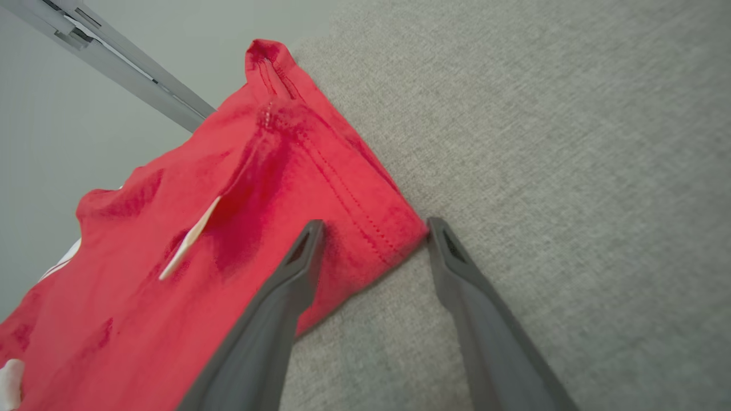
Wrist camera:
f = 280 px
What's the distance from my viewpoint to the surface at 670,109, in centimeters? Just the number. 8.3
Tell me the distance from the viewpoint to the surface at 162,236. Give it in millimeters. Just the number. 185
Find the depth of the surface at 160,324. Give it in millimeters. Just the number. 144
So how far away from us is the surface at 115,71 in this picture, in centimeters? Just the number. 47.6
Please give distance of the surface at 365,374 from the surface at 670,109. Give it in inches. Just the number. 5.0
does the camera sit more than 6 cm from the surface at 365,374 yes
